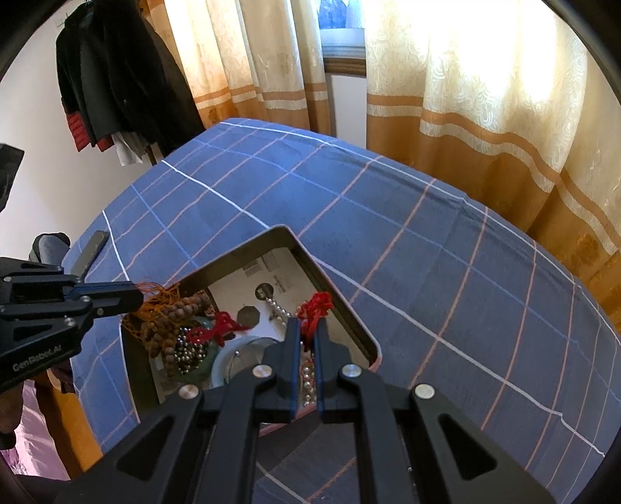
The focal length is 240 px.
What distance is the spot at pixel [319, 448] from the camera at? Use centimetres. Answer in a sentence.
The z-distance from the camera to the spot at pixel [319, 448] is 14.7 centimetres.
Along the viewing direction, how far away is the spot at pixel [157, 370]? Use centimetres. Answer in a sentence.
The estimated depth of the spot at pixel [157, 370] from the camera is 19.4 centimetres.
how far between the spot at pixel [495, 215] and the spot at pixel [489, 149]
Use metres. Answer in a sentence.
In the real scene, the spot at pixel [495, 215] and the spot at pixel [489, 149] are separated by 0.305 metres, point to point.
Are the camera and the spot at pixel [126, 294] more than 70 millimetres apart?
yep
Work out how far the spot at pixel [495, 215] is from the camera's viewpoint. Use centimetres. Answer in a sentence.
The spot at pixel [495, 215] is at a depth of 23.6 centimetres.
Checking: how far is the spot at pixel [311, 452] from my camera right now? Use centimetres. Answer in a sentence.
The distance from the camera to the spot at pixel [311, 452] is 14.5 centimetres.
